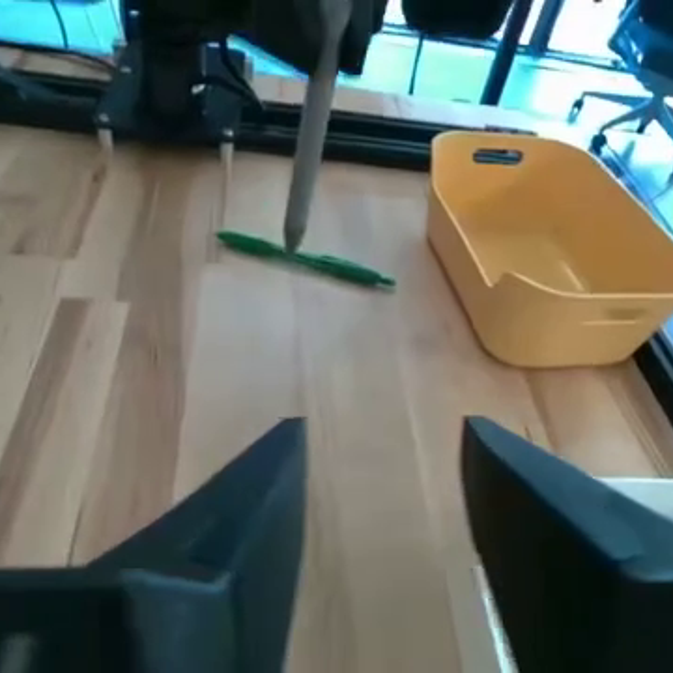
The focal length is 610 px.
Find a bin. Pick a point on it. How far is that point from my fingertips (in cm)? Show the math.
Where the fingertips would meet: pixel (393, 440), depth ≈ 10.9 cm
Bin: pixel (571, 272), depth ≈ 50.5 cm
Forward = object depth - fingertip depth = 50.5 - 10.9 = 39.6 cm
Right of the fingertips ≈ 18.7 cm
Down from the fingertips ≈ -7.3 cm
Straight-line distance = √(forward² + right² + down²) = √(39.6² + 18.7² + (-7.3)²) = 44.4 cm
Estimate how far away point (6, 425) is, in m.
0.320
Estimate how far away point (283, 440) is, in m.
0.093
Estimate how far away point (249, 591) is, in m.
0.063
